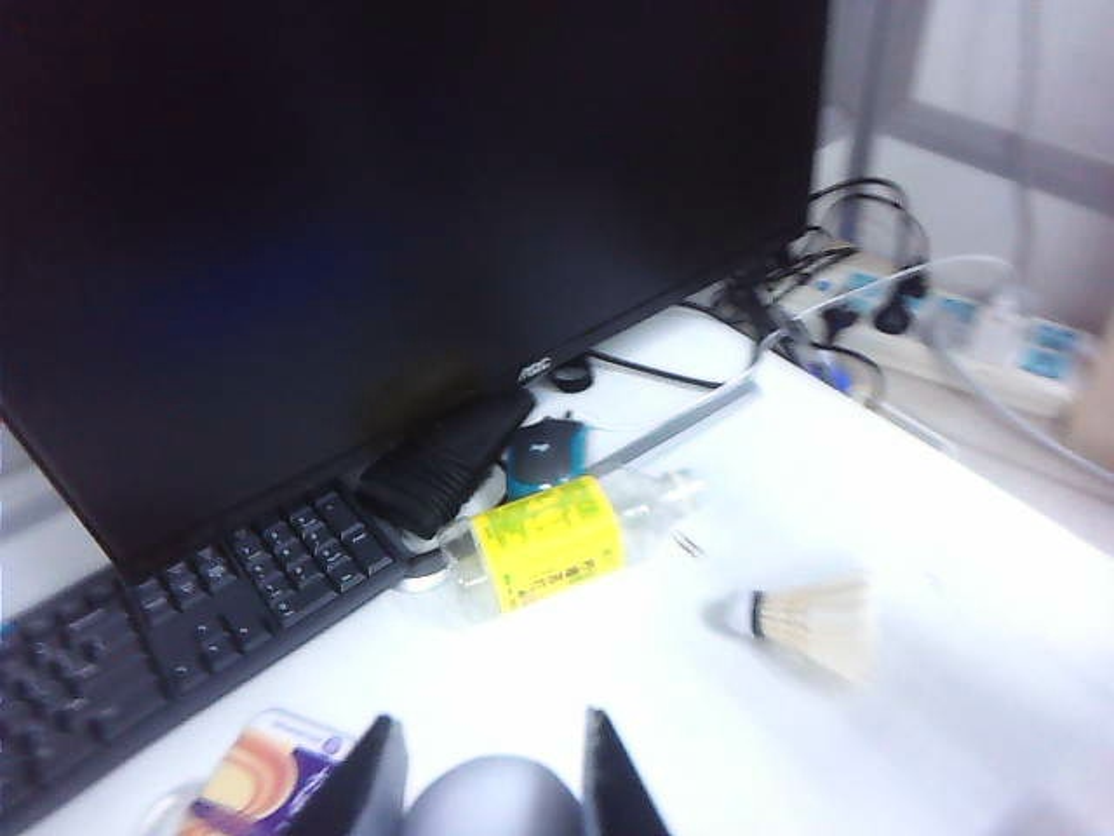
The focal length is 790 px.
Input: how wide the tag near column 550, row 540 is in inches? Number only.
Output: 3.3
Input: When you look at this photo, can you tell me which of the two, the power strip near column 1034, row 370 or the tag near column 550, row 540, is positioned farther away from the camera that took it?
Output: power strip
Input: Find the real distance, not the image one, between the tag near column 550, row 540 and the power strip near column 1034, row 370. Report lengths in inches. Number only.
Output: 18.0
